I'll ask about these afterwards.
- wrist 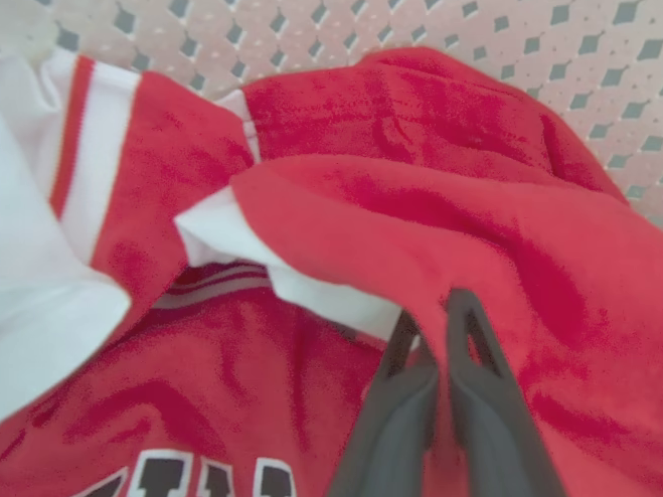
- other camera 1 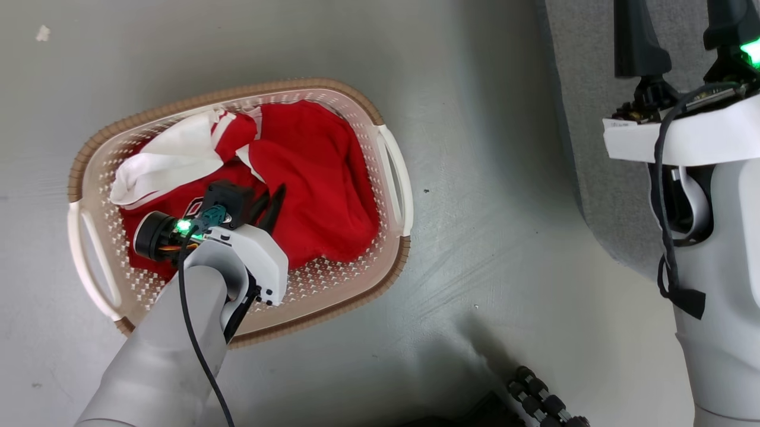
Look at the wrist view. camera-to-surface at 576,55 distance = 12.1 centimetres
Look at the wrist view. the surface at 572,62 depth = 12.3 centimetres
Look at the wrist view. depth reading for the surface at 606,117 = 12.3 centimetres
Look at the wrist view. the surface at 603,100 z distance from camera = 12.2 centimetres
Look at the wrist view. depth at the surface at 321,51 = 16.2 centimetres
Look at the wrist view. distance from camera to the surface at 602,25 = 11.2 centimetres
